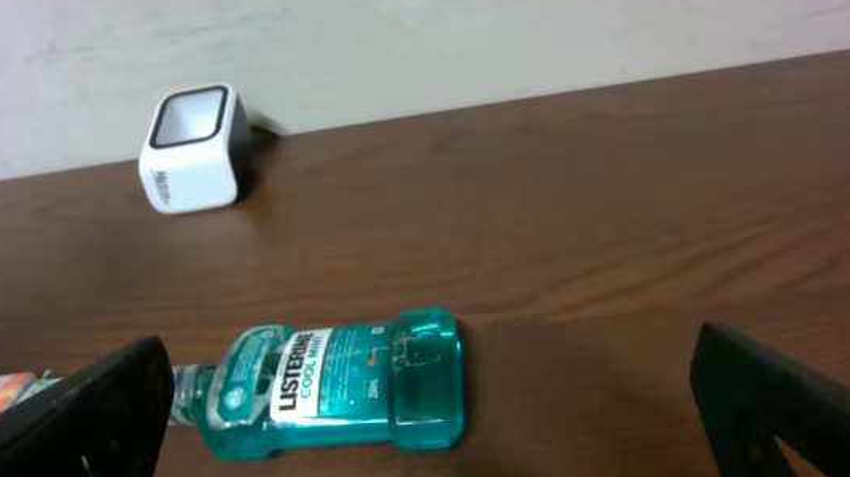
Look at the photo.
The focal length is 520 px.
Looking from the camera, where would a wedge on the white cube-shaped scanner stop it from drifting sideways into the teal plastic mouthwash bottle at (355, 383), left or right?
Answer: right
To move the white cube-shaped scanner toward the middle of the image, do I slide it left or right?
Answer: right
If this were one lens of a stereo pair, which would show the smaller disparity between left and right images: the white cube-shaped scanner or the teal plastic mouthwash bottle at (355, 383)?
Answer: the white cube-shaped scanner
Flicking between left and right images of a stereo camera here, which would appear to jump more: the teal plastic mouthwash bottle at (355, 383) or the white cube-shaped scanner?
Answer: the teal plastic mouthwash bottle
